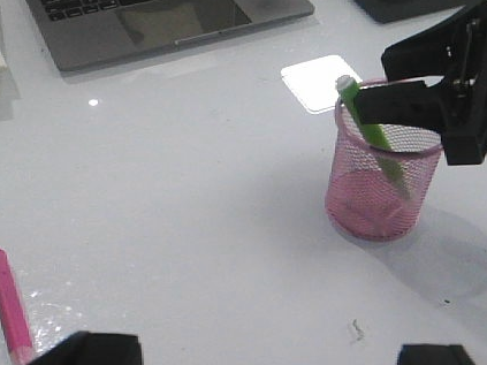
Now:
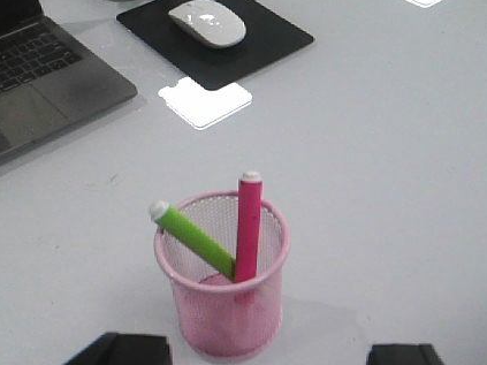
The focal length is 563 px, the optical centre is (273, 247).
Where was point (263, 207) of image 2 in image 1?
hidden
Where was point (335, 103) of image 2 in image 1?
out of view
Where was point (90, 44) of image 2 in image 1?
out of view
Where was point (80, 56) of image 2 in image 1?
out of view
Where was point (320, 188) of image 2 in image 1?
hidden
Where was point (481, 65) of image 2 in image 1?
out of view
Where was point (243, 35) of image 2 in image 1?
out of view
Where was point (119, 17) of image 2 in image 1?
out of view
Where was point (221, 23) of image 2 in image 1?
out of view
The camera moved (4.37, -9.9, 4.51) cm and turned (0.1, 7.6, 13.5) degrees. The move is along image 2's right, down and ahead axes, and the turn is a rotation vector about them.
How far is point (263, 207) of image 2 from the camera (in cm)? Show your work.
Same point in image 1: hidden, so can't triangulate
Estimated depth: about 39.0 cm
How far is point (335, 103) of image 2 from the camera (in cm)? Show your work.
Same point in image 1: out of view, so can't triangulate
Estimated depth: about 61.8 cm
